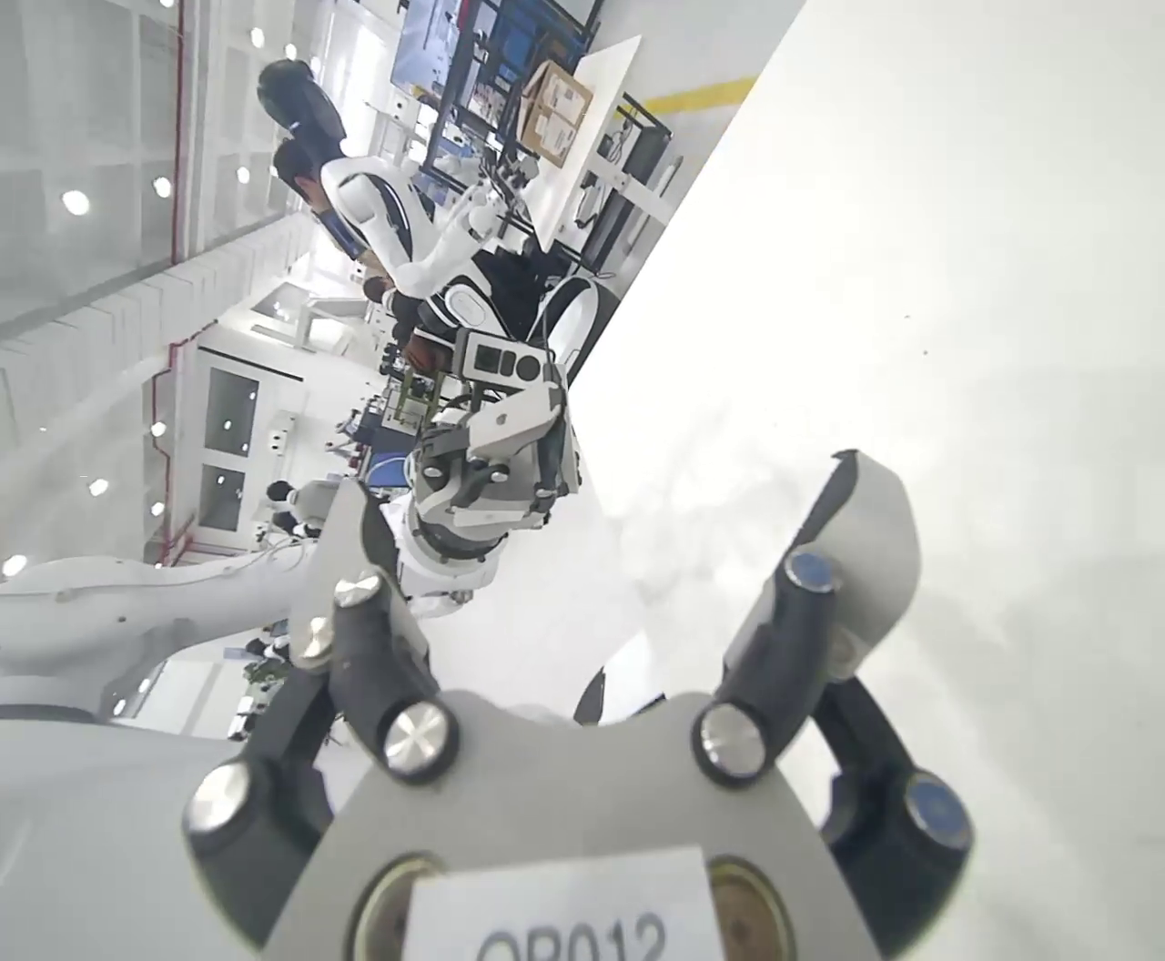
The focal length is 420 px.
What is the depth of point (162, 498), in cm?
503.0
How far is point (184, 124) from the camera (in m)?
4.184
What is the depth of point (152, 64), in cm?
377.1
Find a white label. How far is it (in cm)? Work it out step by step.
Pixel: (624, 905)
Edges: (410, 904), (712, 904)
Apparent span = 712 − 410 = 302 px
Actual span ≈ 3.2 cm
Distance = focal length × actual span ÷ apparent span = 420 × 3.2 ÷ 302 = 4.5 cm
